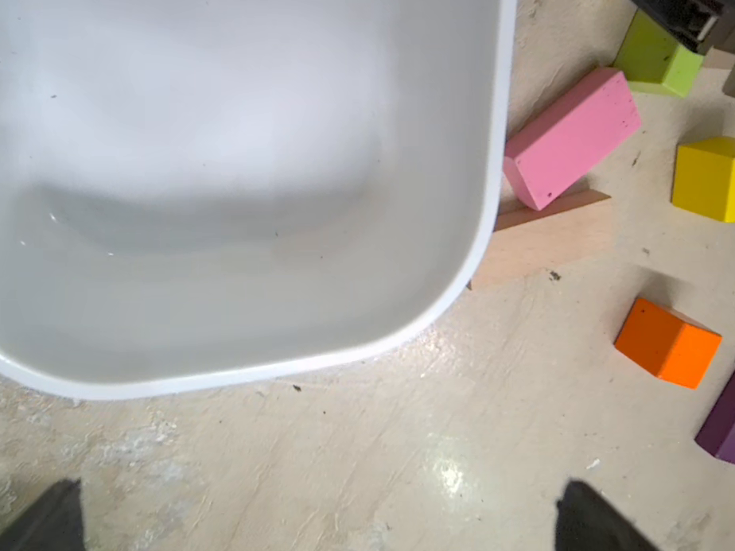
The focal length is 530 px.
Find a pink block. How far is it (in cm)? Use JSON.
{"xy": [584, 125], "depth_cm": 22.8}
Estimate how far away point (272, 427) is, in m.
0.24
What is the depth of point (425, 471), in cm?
27.5
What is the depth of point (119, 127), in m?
0.19
